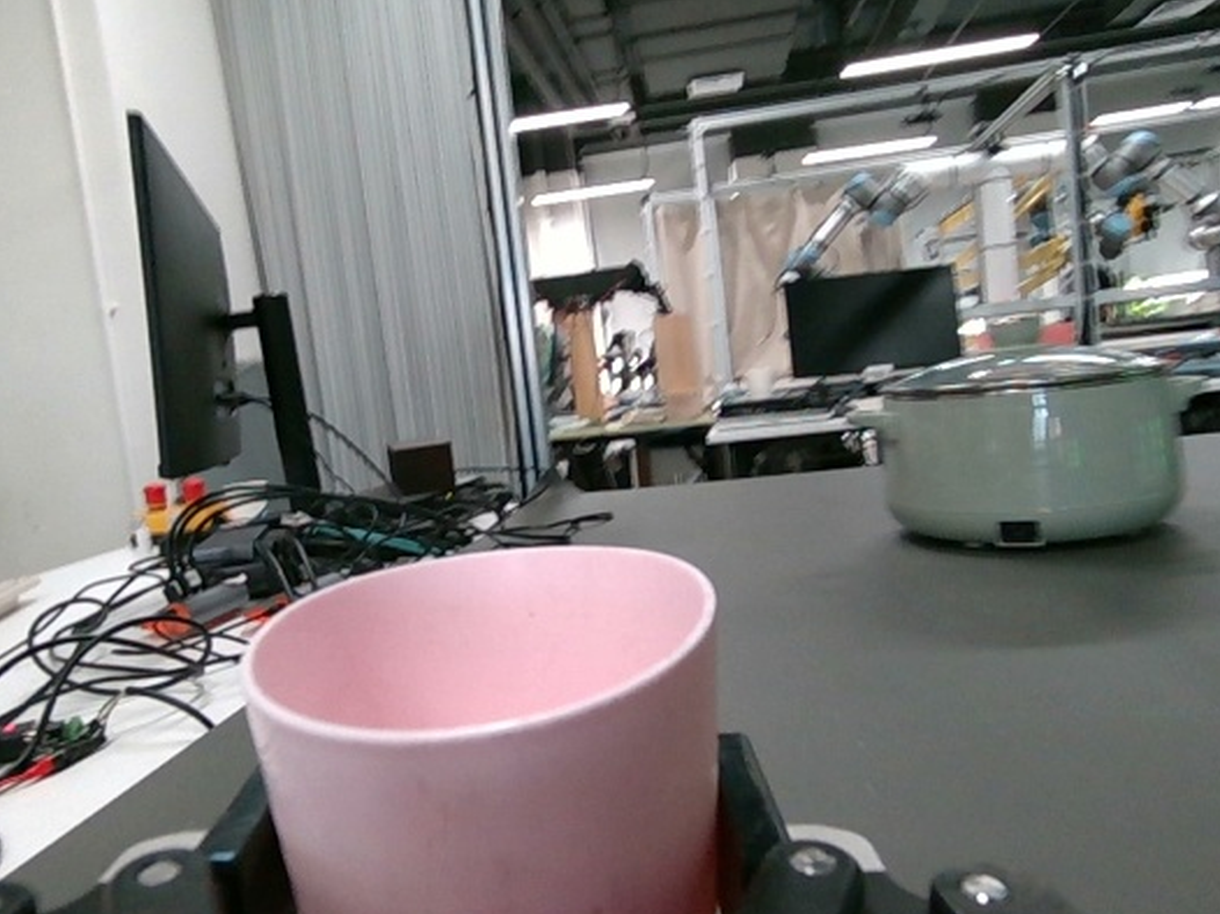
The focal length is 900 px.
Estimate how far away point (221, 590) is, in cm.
86.2
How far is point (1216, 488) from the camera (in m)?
0.895
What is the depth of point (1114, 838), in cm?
32.1
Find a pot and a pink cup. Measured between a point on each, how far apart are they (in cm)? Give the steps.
Pot: at (1021, 446), depth ≈ 71.7 cm
Pink cup: at (430, 822), depth ≈ 10.0 cm
Difference in the image plane ≈ 38.0 cm
Depth difference = 71.7 − 10.0 = 61.7 cm
Straight-line distance = √(difference in the image plane² + depth difference²) = √(38.0² + 61.7²) = 72.5 cm
